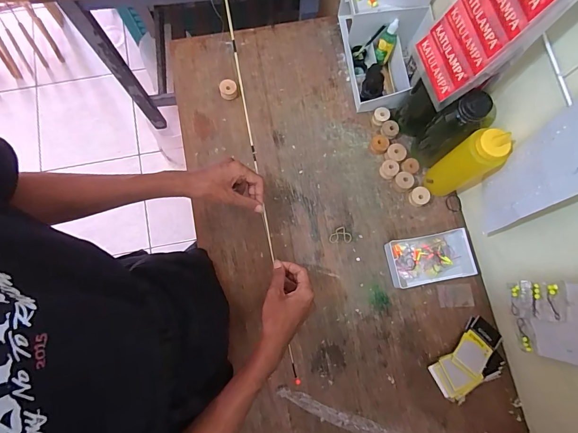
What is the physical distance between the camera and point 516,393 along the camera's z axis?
588mm

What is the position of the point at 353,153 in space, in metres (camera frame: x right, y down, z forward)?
(0.125, -0.123, 0.675)

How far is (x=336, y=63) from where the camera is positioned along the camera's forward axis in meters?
0.711

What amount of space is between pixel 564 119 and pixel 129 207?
138.0 centimetres

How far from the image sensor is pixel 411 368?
59.3 centimetres

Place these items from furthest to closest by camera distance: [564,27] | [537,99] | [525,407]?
[525,407] → [537,99] → [564,27]

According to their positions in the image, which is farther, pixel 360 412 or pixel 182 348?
pixel 360 412

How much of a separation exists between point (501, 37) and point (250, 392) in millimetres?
522

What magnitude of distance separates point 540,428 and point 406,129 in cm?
53.6

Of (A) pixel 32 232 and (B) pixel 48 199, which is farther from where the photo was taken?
(B) pixel 48 199

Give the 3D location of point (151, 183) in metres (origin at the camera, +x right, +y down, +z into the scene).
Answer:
(-0.191, -0.046, 0.481)

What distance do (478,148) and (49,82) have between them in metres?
1.713

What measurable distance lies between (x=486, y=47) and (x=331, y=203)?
0.334 metres

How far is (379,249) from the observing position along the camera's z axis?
2.093 ft

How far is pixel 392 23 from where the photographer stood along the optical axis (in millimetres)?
643

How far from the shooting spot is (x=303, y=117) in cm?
68.8

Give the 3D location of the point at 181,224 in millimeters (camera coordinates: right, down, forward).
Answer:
(-410, 32, 1330)

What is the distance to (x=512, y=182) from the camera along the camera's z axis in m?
0.486

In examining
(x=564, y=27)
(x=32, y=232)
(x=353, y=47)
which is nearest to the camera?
(x=32, y=232)

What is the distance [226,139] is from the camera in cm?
67.3

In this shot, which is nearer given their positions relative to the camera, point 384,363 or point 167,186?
point 167,186

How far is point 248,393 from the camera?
426 mm

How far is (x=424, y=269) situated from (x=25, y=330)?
1.857 feet
